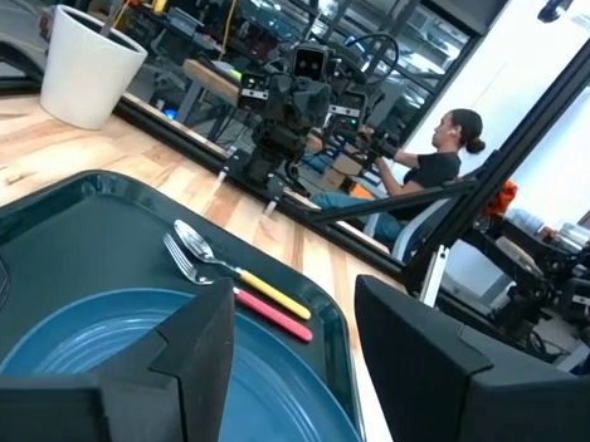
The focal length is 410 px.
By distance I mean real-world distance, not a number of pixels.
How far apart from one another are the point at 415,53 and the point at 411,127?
2.567 ft

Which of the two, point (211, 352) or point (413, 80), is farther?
point (413, 80)

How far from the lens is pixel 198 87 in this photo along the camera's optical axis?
2.10 metres

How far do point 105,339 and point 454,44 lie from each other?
4.97 m

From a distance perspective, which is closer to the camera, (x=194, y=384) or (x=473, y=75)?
(x=194, y=384)

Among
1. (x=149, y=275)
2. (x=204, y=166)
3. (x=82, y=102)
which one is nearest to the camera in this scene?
(x=149, y=275)

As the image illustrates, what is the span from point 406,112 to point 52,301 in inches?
187.83

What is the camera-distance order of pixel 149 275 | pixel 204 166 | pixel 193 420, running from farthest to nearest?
pixel 204 166
pixel 149 275
pixel 193 420

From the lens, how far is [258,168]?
0.76 m

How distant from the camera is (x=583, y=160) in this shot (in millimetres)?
3963

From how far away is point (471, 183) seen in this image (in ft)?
2.54

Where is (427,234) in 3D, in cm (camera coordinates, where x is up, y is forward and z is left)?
(-2.7, 86.2, -26.8)

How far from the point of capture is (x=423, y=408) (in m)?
0.07

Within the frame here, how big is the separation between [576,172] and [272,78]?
4.29 meters

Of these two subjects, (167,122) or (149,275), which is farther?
(167,122)

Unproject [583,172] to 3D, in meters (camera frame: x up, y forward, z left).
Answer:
(0.442, 3.961, -2.620)

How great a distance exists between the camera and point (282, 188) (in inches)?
31.33

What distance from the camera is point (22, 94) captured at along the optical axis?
569 millimetres

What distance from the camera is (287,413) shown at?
332 millimetres

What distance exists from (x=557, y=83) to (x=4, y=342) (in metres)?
0.85

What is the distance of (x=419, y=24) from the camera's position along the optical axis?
14.615 ft

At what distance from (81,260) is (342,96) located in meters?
0.42

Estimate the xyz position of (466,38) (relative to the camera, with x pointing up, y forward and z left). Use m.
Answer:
(1.923, 4.453, -1.784)
